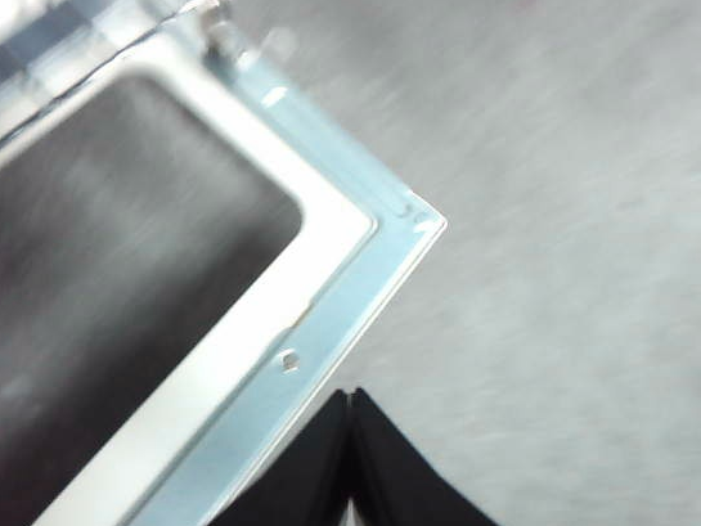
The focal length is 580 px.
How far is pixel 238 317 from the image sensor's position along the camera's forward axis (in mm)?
211

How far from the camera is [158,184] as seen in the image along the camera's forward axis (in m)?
0.253

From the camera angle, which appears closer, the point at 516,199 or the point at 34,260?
the point at 34,260

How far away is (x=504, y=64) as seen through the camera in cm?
33.9

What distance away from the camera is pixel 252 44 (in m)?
0.286

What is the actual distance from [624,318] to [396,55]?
0.621 ft

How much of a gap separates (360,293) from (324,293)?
15mm

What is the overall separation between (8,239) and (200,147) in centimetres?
8.6

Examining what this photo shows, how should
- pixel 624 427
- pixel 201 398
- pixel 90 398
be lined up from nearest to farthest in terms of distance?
pixel 201 398
pixel 90 398
pixel 624 427

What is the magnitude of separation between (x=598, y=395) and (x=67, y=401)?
9.79 inches

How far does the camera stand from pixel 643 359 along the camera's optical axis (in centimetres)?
31.8

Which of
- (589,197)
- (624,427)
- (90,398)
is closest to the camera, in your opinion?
(90,398)

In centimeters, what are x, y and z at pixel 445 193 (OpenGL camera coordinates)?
(4.9, 3.6, -30.3)

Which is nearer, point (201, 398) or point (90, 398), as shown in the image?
point (201, 398)

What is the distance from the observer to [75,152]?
0.245 metres

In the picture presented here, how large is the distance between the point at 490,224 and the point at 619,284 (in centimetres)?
8.4

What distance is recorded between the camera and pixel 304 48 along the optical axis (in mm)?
296

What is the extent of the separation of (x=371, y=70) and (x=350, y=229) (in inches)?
4.32

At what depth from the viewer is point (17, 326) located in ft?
0.728

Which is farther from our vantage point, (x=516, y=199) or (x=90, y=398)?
(x=516, y=199)

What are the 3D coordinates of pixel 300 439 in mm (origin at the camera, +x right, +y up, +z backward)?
(-8, -30, -98)

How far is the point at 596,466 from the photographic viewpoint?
0.291 metres

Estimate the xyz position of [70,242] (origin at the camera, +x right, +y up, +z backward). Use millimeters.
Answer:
(-112, 8, -236)
